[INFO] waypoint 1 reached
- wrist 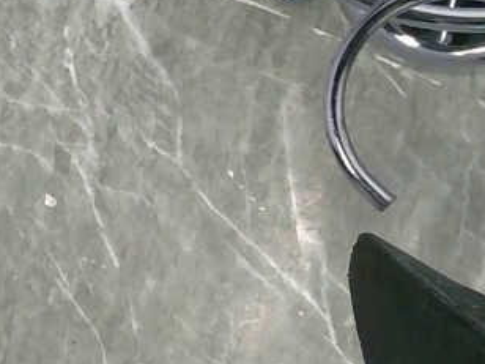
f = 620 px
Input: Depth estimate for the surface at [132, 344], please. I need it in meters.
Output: The depth is 0.415 metres.
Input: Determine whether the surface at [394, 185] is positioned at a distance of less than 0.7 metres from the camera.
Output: yep
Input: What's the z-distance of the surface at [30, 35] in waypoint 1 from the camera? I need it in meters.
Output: Roughly 0.427 metres.
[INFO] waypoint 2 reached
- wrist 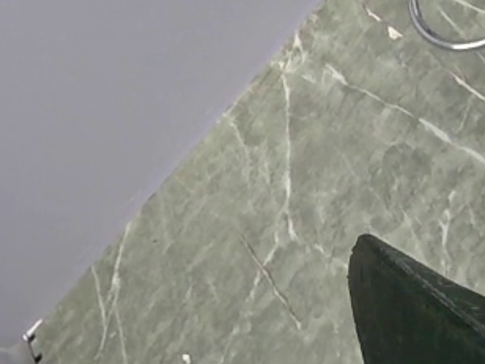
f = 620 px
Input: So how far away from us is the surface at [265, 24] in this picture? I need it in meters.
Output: The depth is 0.588 metres.
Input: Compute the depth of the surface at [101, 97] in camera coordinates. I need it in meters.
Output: 0.554 metres or so.
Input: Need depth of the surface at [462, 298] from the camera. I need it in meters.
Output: 0.104 metres or so.
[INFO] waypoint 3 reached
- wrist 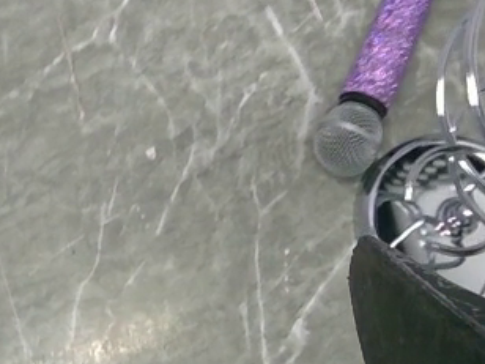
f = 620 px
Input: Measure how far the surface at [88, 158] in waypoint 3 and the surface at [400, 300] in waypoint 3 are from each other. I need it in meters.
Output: Approximately 0.417 metres.
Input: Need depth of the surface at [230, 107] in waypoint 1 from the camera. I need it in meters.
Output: It's 0.388 metres away.
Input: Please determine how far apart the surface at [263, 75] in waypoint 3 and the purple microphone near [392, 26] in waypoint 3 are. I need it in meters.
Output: It comes to 0.113 metres.
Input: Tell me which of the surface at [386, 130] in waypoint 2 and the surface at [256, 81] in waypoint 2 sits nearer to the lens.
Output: The surface at [386, 130] in waypoint 2 is nearer.
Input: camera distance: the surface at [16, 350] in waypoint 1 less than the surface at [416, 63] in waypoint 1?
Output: nope
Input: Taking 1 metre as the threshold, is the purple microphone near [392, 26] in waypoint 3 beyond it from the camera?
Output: nope
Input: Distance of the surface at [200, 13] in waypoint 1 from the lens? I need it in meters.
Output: Around 0.390 metres.
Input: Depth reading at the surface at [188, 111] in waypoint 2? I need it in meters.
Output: 0.615 metres from the camera.
